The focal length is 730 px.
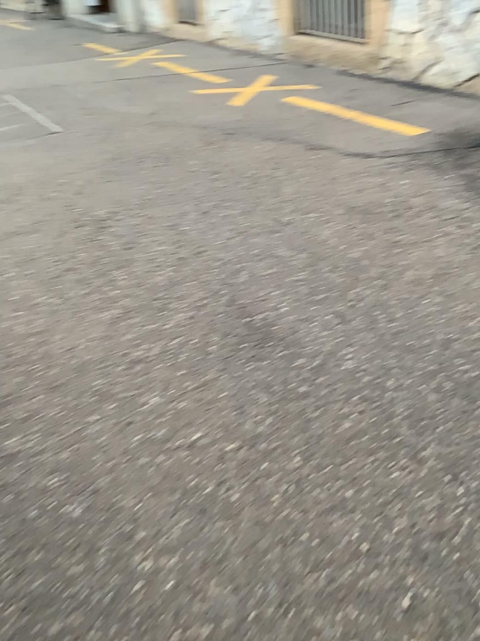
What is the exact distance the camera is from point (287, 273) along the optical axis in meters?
3.06

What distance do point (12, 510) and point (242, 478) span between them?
2.02 feet

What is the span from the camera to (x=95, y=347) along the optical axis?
2.74 meters

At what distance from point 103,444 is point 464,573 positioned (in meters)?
1.08

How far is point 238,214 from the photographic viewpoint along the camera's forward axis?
3738 millimetres

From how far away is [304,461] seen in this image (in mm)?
2021

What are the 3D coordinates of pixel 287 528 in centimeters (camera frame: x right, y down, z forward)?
(12, 50, 182)

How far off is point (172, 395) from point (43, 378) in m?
0.51

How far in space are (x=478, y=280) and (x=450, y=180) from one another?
119 cm

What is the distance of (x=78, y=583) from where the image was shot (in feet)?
5.79

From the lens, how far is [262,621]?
160 cm

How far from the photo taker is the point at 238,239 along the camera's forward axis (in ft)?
11.3

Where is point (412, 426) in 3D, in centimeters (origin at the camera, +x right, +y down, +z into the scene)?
(49, 30, 209)

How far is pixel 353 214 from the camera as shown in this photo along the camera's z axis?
3.53 m

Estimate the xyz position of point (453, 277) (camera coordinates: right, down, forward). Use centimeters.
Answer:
(83, -17, 282)

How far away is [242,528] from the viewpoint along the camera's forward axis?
184cm

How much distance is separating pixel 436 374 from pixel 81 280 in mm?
1675
